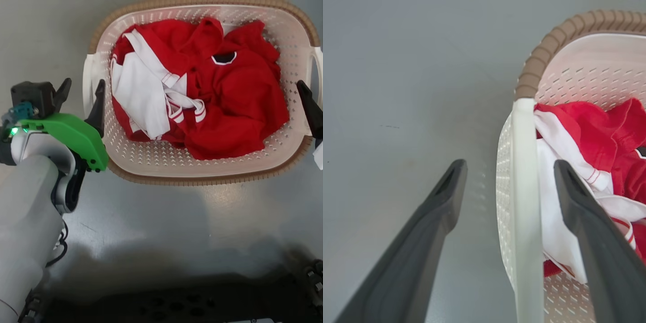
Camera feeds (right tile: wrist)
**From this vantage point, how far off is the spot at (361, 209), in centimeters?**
26.1 cm.

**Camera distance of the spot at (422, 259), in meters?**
0.066 m.

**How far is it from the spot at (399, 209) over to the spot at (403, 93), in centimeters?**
14.0 cm.

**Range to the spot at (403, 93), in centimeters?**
27.4 cm.

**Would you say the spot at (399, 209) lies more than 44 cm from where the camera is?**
Nope.

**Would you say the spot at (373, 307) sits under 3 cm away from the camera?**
Nope.

